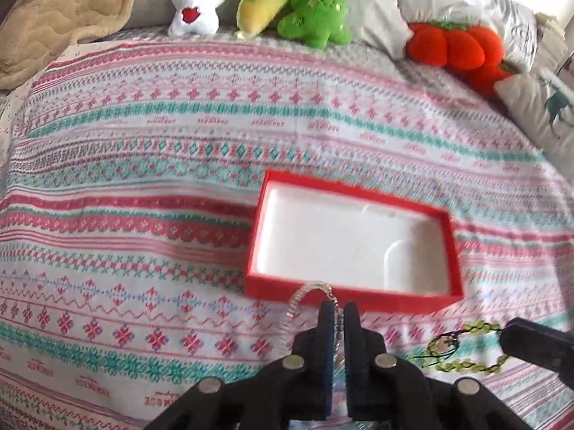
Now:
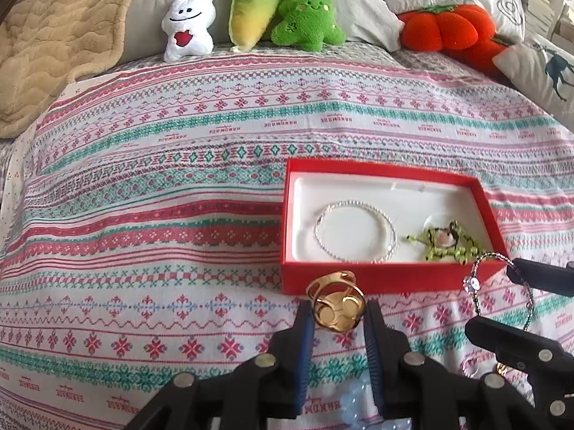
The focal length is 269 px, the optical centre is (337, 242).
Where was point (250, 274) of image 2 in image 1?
[217, 275]
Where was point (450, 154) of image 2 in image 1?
[429, 176]
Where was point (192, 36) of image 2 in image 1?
[199, 14]
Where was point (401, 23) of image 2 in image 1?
[411, 33]
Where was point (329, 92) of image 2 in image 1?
[322, 96]
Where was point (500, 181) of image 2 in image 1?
[474, 211]
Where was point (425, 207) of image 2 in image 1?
[393, 232]
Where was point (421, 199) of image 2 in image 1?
[390, 224]
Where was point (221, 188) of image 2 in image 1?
[200, 184]
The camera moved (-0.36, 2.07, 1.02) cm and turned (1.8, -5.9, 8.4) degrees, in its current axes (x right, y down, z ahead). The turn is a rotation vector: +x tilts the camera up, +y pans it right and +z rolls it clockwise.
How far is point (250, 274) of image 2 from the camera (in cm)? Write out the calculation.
In image 1: (217, 275)
Lens distortion: too large to triangulate
Depth by eye ≈ 20.9 cm
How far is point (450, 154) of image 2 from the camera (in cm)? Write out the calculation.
In image 1: (429, 176)
Lens distortion: too large to triangulate
Depth by eye ≈ 34.4 cm
